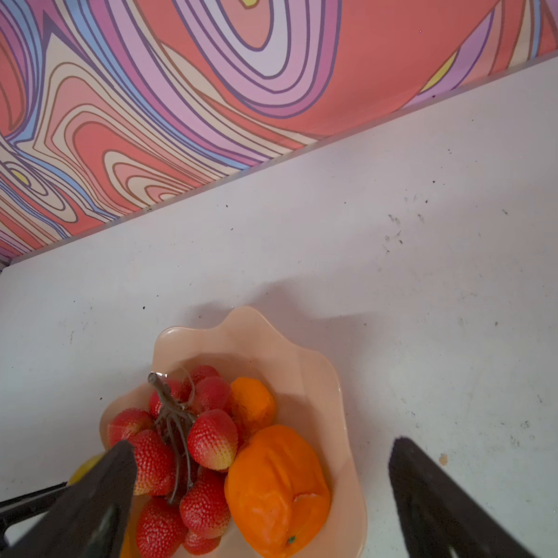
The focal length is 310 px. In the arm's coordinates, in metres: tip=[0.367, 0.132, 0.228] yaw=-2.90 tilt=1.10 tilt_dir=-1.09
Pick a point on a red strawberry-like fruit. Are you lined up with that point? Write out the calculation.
Red strawberry-like fruit: pixel (159, 528)
Going straight down, the gripper lands at: (351, 477)
Error right in the image ≈ -0.142 m
Error up in the image ≈ -0.028 m
Image right, in the arm's axes = (cos(yaw), sin(yaw)) = (cos(-2.90), sin(-2.90)) = (-0.971, -0.239)
Image up, in the arm's axes = (-sin(yaw), cos(yaw)) = (0.239, -0.971)
Move = error right × image right + error up × image up = -0.142 × (-0.971, -0.239) + (-0.028) × (0.239, -0.971) = (0.131, 0.061) m
Target = tip + move = (0.367, 0.132) + (0.131, 0.061) = (0.498, 0.193) m
Length of the move = √(0.131² + 0.061²) = 0.145 m
Lined up (within 0.02 m)? 0.145 ≥ 0.02, so no
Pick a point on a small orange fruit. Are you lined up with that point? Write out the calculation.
Small orange fruit: pixel (252, 403)
Going straight down, the gripper lands at: (351, 477)
Error right in the image ≈ -0.081 m
Error up in the image ≈ 0.056 m
Image right, in the arm's axes = (cos(yaw), sin(yaw)) = (cos(-2.90), sin(-2.90)) = (-0.971, -0.239)
Image up, in the arm's axes = (-sin(yaw), cos(yaw)) = (0.239, -0.971)
Move = error right × image right + error up × image up = -0.081 × (-0.971, -0.239) + 0.056 × (0.239, -0.971) = (0.092, -0.035) m
Target = tip + move = (0.367, 0.132) + (0.092, -0.035) = (0.459, 0.097) m
Length of the move = √(0.092² + (-0.035)²) = 0.098 m
Lined up (within 0.02 m)? 0.098 ≥ 0.02, so no
